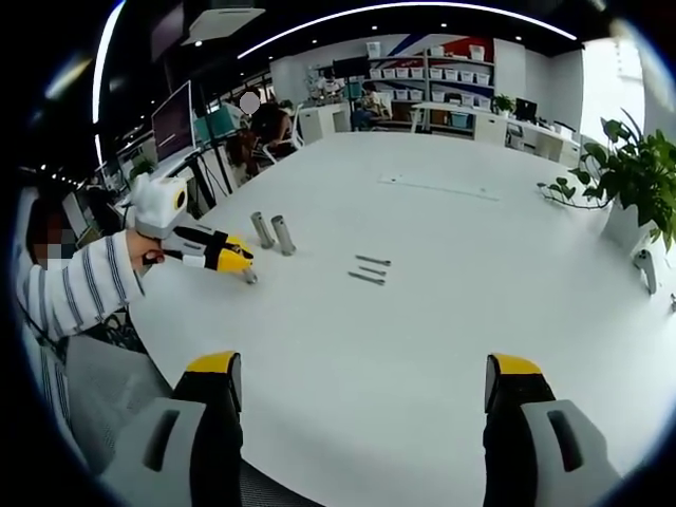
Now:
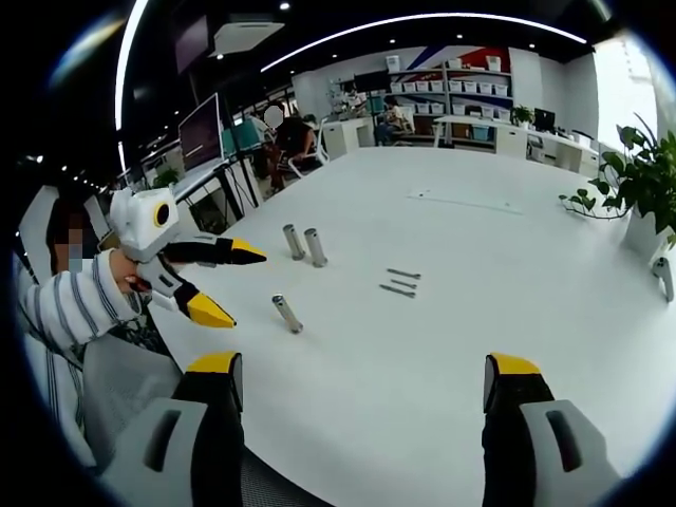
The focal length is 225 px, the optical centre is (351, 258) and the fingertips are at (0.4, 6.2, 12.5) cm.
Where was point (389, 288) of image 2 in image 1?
[357, 276]
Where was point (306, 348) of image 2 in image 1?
[278, 339]
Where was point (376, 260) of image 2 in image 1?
[346, 247]
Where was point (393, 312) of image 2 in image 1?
[362, 300]
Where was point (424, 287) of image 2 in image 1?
[393, 274]
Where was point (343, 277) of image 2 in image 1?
[313, 265]
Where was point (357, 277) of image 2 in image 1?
[327, 265]
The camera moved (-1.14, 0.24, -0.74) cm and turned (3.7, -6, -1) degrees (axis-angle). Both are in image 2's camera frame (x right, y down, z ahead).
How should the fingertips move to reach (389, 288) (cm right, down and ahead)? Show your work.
Match in image 1: (357, 276)
Lens distortion: small
With the camera's turn undone = (357, 276) rotated by (-3.7, 6, 1) degrees = (380, 291)
Disparity in x = 380 - 389 = -9 px, too small to triangulate
Depth by eye ≈ 31.0 cm
Right of the camera = (x - centre x) · depth / focal length = (389 - 351) · 31.0 / 225 = 5.2 cm
Down from the camera = (y - centre y) · depth / focal length = (288 - 258) · 31.0 / 225 = 4.1 cm
Offset = (right, down, depth) - fingertips = (5.2, 4.1, 31.0) - (0.4, 6.2, 12.5) = (4.8, -2.1, 18.5) cm
Is that point where the fingertips would close? no
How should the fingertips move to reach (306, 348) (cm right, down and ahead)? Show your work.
Match in image 1: (278, 339)
Lens distortion: small
With the camera's turn undone = (278, 339) rotated by (-3.7, 6, 1) degrees = (300, 352)
Disparity in x = 300 - 306 = -6 px, too small to triangulate
Depth by eye ≈ 25.7 cm
Right of the camera ≈ -5.5 cm
Down from the camera ≈ 11.0 cm
Offset = (right, down, depth) - fingertips = (-5.5, 11.0, 25.7) - (0.4, 6.2, 12.5) = (-5.9, 4.8, 13.2) cm
Is that point where the fingertips would close? no
